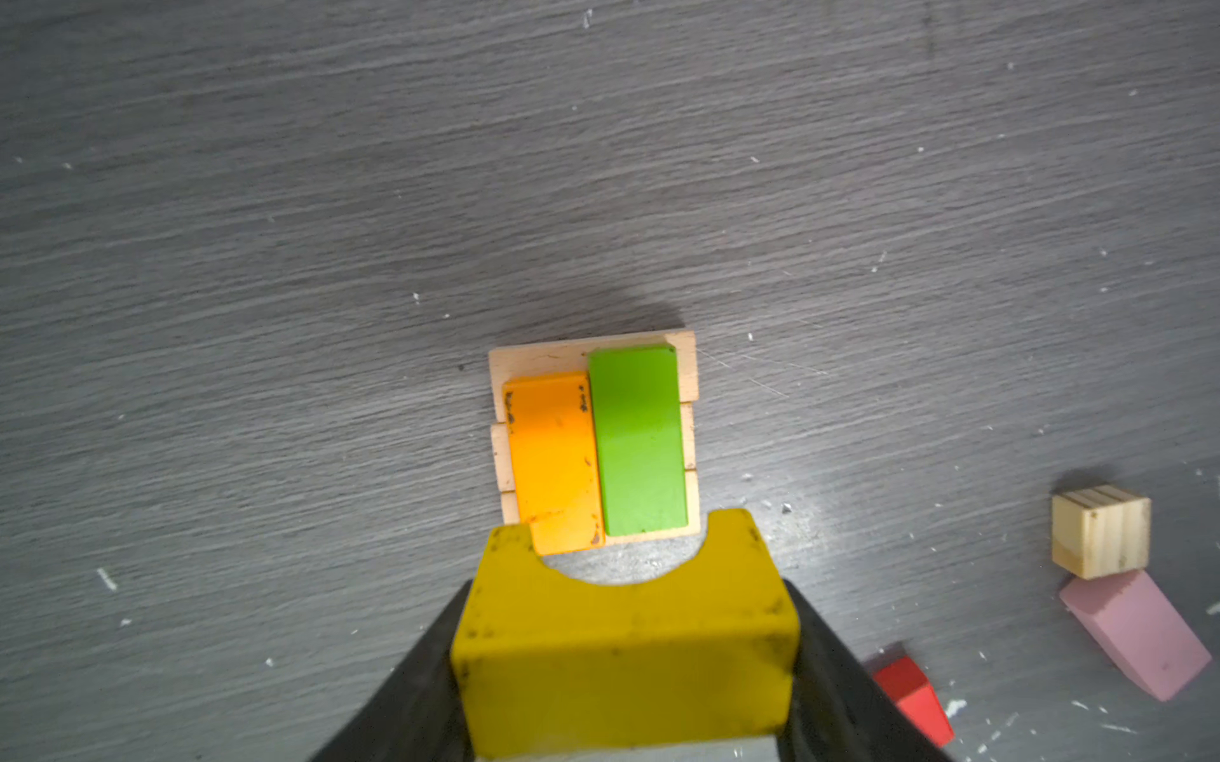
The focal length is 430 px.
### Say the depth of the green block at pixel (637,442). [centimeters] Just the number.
14.2

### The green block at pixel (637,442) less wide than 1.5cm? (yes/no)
no

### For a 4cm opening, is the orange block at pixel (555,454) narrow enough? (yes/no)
yes

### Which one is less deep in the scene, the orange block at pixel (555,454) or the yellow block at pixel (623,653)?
yellow block

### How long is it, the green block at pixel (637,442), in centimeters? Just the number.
5.9

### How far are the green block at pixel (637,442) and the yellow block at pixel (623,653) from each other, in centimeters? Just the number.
7.8

